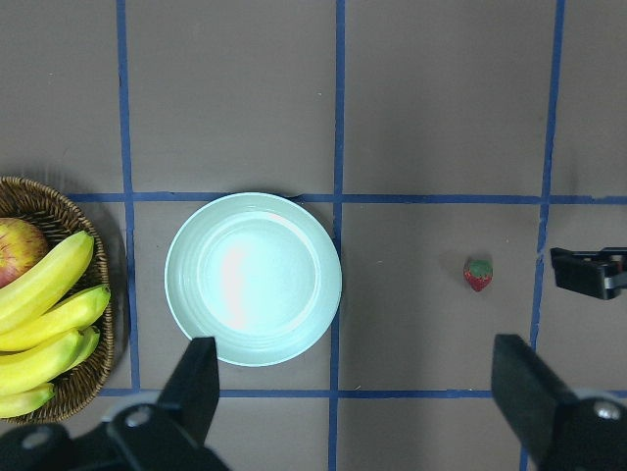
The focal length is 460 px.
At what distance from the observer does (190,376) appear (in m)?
0.119

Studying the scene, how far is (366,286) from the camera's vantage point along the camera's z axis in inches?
21.11

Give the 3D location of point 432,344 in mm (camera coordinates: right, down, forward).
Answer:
(133, 132, 546)

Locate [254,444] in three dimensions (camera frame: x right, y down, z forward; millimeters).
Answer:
(-82, 256, 559)

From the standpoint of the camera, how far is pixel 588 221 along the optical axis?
53.0cm

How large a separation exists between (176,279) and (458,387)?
356 millimetres

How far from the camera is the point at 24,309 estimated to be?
449 mm

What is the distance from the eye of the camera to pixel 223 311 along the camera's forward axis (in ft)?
1.741

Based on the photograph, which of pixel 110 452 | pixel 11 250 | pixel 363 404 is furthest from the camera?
pixel 363 404

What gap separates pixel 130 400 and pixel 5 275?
0.201 metres

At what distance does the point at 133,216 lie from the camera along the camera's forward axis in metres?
0.522

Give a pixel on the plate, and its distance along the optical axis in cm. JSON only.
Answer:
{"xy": [252, 277], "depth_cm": 52.7}

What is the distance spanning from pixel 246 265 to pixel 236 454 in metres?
0.238

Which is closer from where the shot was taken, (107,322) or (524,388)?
(524,388)

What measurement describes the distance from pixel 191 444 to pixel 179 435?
1.3 centimetres

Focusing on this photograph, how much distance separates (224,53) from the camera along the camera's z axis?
50.1 centimetres

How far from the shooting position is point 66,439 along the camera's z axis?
98 mm

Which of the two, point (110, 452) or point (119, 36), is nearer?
point (110, 452)
